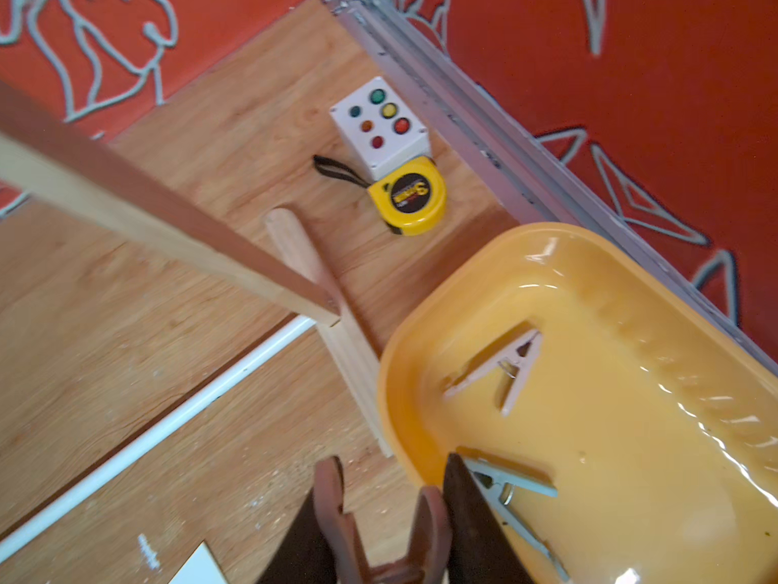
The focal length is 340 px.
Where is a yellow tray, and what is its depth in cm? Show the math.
Location: (716, 491)
Edge pixels: (563, 562), (736, 346)
Span in the image = √((736 − 563)² + (562 − 346)²) = 277 px
True span ≈ 14.7 cm
Depth = focal length × true span ÷ span in the image = 340 × 14.7 ÷ 277 = 18.0 cm
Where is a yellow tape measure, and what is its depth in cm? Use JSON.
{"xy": [407, 195], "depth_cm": 27.9}
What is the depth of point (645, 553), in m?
0.196
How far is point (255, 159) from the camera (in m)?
0.362
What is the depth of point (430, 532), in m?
0.078
